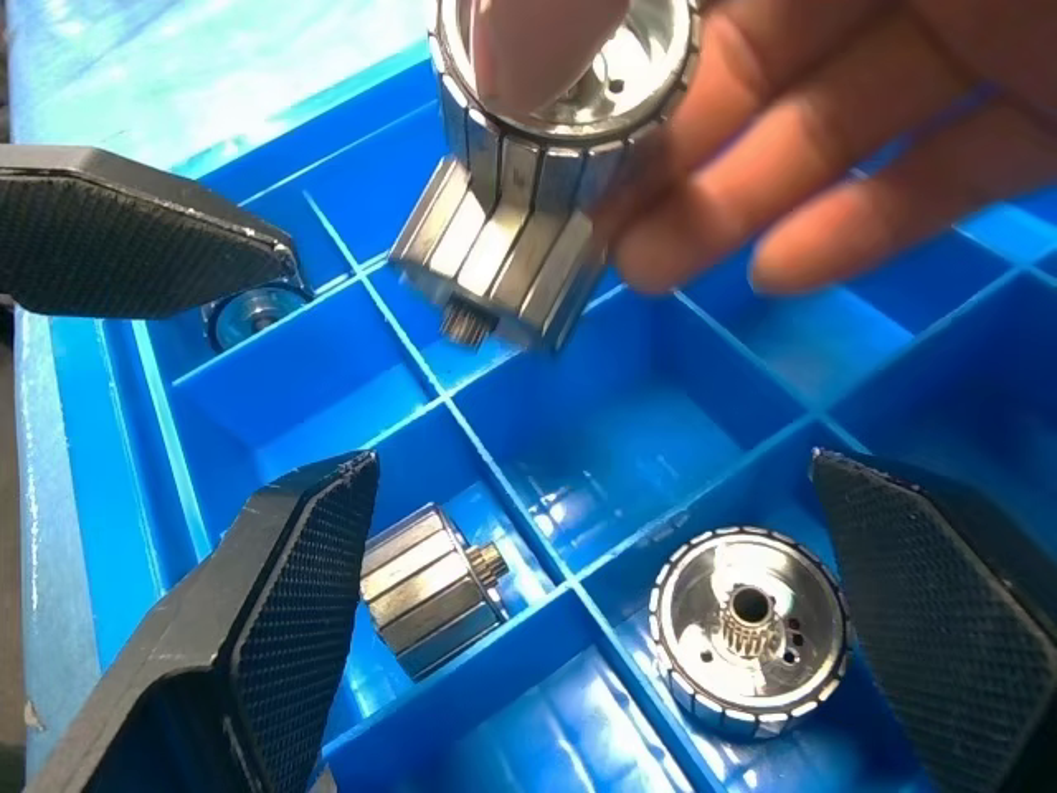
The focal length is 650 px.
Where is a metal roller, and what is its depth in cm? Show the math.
Location: (750, 631)
Edge pixels: (722, 529), (779, 734)
Apparent span = √((779 - 722)² + (734 - 529)²) = 213 px
Actual span ≈ 3.8 cm
Distance = focal length × actual span / apparent span = 650 × 3.8 / 213 = 11.6 cm
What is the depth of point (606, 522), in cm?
16.0
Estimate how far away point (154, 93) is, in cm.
39.0
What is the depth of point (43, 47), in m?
0.471
